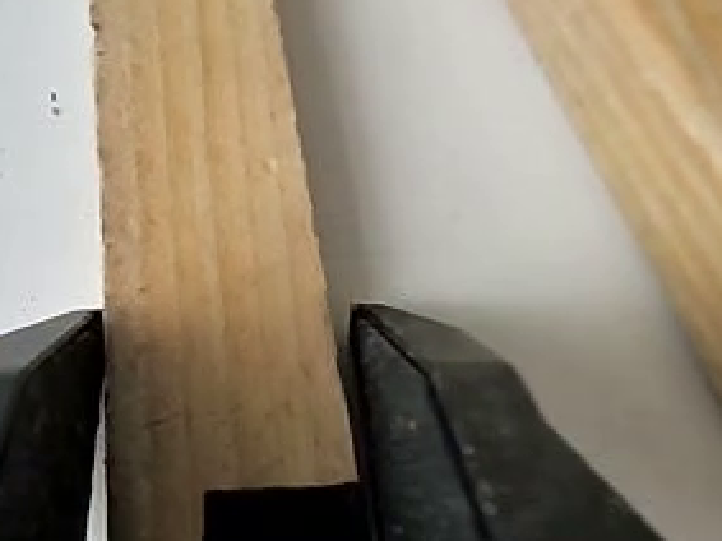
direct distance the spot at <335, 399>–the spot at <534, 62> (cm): 7
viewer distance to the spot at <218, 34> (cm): 11
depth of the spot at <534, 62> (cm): 14
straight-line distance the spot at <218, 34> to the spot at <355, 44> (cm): 3
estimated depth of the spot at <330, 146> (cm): 13
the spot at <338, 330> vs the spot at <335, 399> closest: spot at <335, 399>
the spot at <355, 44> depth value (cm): 13
